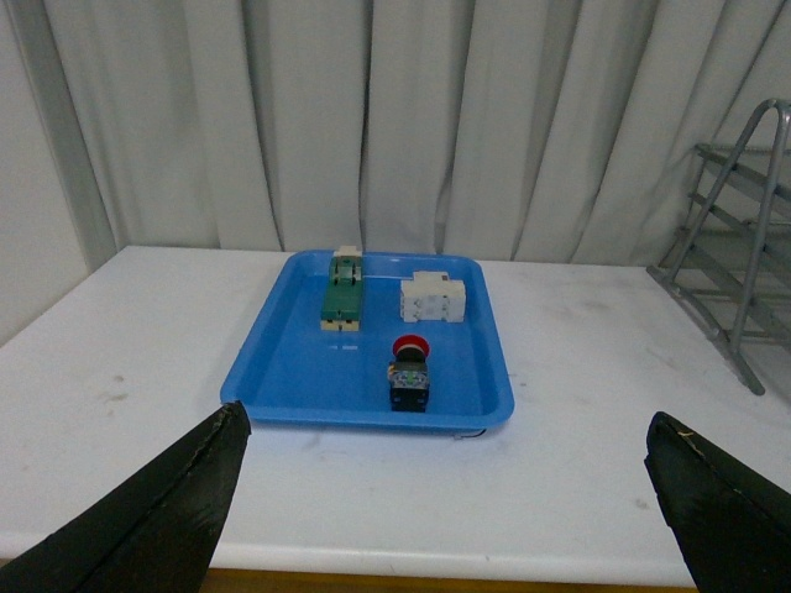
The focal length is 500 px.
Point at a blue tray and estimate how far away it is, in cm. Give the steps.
Position in the image: (298, 372)
Opposite edges: (251, 331), (501, 349)
Apparent size = sqrt((501 - 251)^2 + (349 - 331)^2) = 251 px
Actual size ≈ 25.9 cm
Distance from the camera = focal length * actual size / apparent size = 500 * 25.9 / 251 = 51.6 cm
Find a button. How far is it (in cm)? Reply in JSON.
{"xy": [408, 372], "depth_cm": 46.6}
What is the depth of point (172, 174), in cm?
67.9
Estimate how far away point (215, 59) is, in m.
0.586
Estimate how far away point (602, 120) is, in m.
0.629
